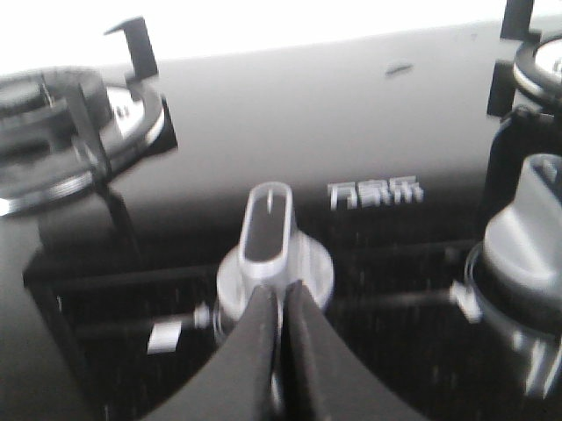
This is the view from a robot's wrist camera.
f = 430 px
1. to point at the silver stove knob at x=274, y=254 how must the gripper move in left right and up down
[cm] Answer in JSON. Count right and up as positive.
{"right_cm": -0.1, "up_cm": 0.8}
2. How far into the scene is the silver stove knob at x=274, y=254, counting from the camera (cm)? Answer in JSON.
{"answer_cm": 13.2}
